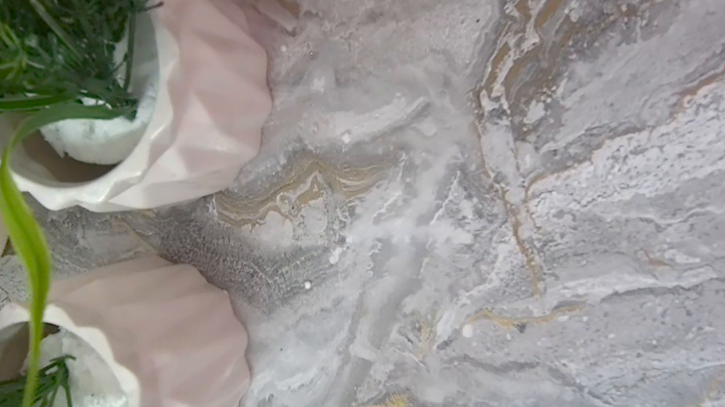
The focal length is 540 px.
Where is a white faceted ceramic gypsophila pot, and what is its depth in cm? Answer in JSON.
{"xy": [196, 43], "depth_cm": 17.2}
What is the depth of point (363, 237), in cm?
23.2
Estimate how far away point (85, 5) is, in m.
0.13
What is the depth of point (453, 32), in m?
0.21
